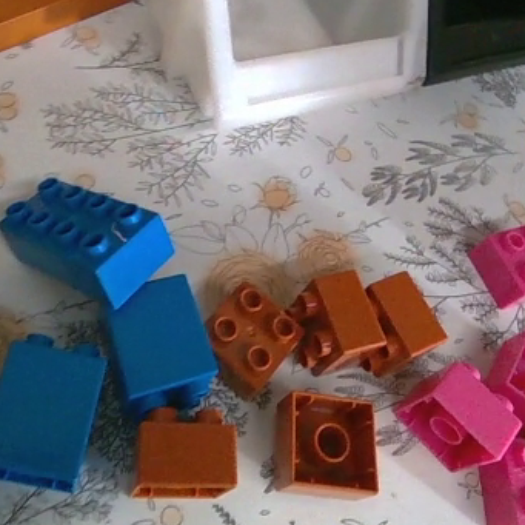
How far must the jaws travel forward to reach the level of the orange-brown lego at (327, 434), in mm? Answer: Approx. 87 mm
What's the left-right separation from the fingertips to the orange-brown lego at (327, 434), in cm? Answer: Right by 3.7 cm
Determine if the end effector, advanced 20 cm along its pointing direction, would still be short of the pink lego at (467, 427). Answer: No
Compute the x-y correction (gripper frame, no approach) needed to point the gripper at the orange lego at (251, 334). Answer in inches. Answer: Right by 0.4 in, down by 2.9 in
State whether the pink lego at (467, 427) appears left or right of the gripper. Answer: Right
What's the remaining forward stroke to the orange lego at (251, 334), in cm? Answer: Approx. 11.2 cm
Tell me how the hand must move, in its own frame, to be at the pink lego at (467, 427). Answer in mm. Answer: Right by 87 mm, down by 95 mm, forward by 87 mm
